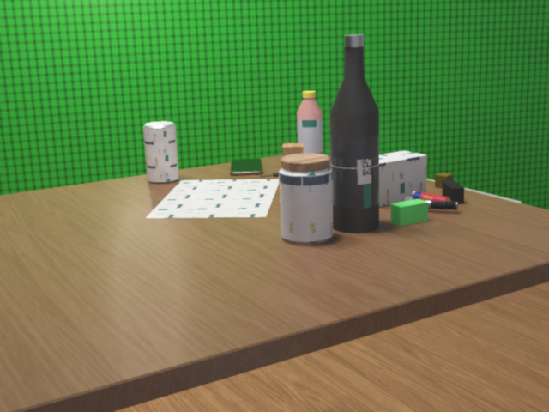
The block at pixel [453, 190] further away than the bottle at pixel [354, 147]? Reply YES or NO.
YES
Please report the distance between the lens and the spot at [268, 194]. Give it in cm.
144.9 cm
Let me know the depth of the jar at pixel [306, 198]. Give it in cm.
110.8 cm
